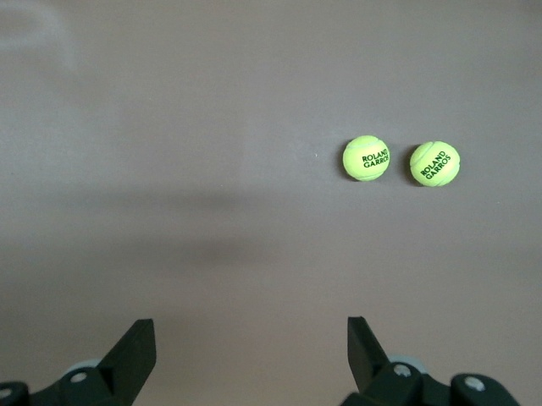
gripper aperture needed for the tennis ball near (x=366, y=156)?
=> Approximately 6.5 cm
